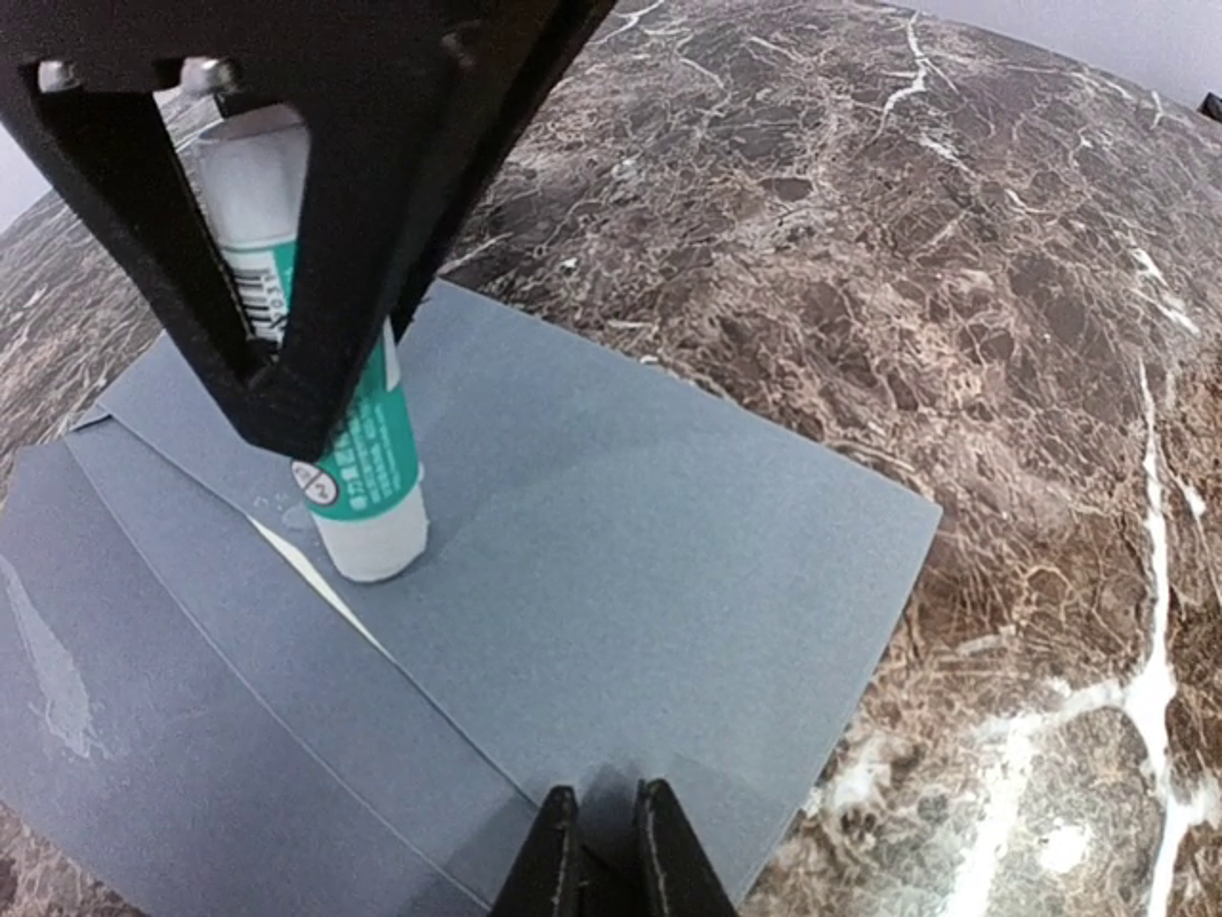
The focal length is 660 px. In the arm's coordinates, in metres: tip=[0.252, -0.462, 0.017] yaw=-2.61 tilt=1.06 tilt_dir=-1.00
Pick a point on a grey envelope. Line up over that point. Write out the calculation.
Grey envelope: pixel (659, 587)
Spot straight below the gripper: (613, 811)
Offset right in the image ≈ 0.010 m
Offset up in the image ≈ 0.041 m
Image right, in the arm's axes = (cos(yaw), sin(yaw)) = (cos(-2.61), sin(-2.61)) = (-0.862, -0.507)
Image up, in the arm's axes = (-sin(yaw), cos(yaw)) = (0.507, -0.862)
Move = offset right × image right + offset up × image up = 0.010 × (-0.862, -0.507) + 0.041 × (0.507, -0.862) = (0.012, -0.040) m
New position = tip + move = (0.252, -0.462) + (0.012, -0.040) = (0.264, -0.502) m
Distance to move = √(0.012² + (-0.040)²) = 0.042 m
Lined up before moving (within 0.02 m)? 0.042 ≥ 0.02, so no
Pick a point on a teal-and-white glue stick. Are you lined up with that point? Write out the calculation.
Teal-and-white glue stick: pixel (363, 491)
Spot straight below the gripper: (613, 811)
Offset right in the image ≈ -0.038 m
Offset up in the image ≈ 0.046 m
Image right, in the arm's axes = (cos(yaw), sin(yaw)) = (cos(-2.61), sin(-2.61)) = (-0.862, -0.507)
Image up, in the arm's axes = (-sin(yaw), cos(yaw)) = (0.507, -0.862)
Move = offset right × image right + offset up × image up = -0.038 × (-0.862, -0.507) + 0.046 × (0.507, -0.862) = (0.056, -0.020) m
New position = tip + move = (0.252, -0.462) + (0.056, -0.020) = (0.308, -0.482) m
Distance to move = √(0.056² + (-0.020)²) = 0.059 m
Lined up (within 0.02 m)? 0.059 ≥ 0.02, so no
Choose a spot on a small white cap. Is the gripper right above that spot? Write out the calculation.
Small white cap: pixel (375, 549)
Spot straight below the gripper: (613, 811)
Offset right in the image ≈ -0.042 m
Offset up in the image ≈ 0.045 m
Image right, in the arm's axes = (cos(yaw), sin(yaw)) = (cos(-2.61), sin(-2.61)) = (-0.862, -0.507)
Image up, in the arm's axes = (-sin(yaw), cos(yaw)) = (0.507, -0.862)
Move = offset right × image right + offset up × image up = -0.042 × (-0.862, -0.507) + 0.045 × (0.507, -0.862) = (0.059, -0.017) m
New position = tip + move = (0.252, -0.462) + (0.059, -0.017) = (0.311, -0.479) m
Distance to move = √(0.059² + (-0.017)²) = 0.061 m
Lined up (within 0.02 m)? 0.061 ≥ 0.02, so no
